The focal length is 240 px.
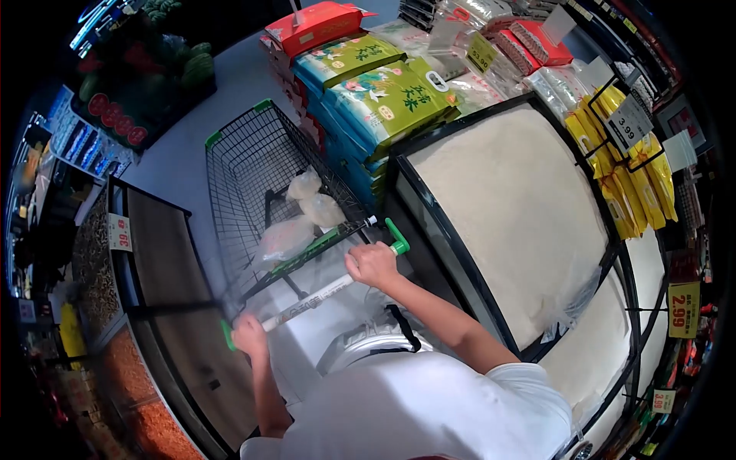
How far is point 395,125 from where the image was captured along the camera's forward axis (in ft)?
1.98

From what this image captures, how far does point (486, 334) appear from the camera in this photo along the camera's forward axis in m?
0.35

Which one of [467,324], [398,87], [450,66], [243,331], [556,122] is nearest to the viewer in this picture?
[467,324]

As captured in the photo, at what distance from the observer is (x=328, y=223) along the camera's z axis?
3.539 feet

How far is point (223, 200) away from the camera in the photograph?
0.82m

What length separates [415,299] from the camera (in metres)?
0.46

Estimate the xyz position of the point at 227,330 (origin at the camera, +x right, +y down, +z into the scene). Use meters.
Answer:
(-0.368, 0.244, 0.514)

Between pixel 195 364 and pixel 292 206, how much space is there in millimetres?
1031

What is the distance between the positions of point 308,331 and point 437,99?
1.47m

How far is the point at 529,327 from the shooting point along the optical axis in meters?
0.62

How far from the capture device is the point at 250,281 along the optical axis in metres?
0.83

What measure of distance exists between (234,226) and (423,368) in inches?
34.89

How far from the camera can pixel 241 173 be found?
109.6 cm

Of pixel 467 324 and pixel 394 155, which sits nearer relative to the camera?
pixel 467 324

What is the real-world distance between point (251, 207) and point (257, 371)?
0.84 m

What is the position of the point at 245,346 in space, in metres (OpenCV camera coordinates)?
(-0.288, 0.258, 0.471)

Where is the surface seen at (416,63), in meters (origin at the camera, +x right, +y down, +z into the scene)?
(0.192, -0.671, 0.706)

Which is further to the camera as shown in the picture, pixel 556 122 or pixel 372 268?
pixel 556 122

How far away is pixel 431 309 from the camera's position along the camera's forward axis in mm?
428

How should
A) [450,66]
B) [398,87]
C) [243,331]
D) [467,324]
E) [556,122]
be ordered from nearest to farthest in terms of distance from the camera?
[467,324], [243,331], [398,87], [556,122], [450,66]

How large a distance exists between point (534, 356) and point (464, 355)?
0.42 meters

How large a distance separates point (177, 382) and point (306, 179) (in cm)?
120.8
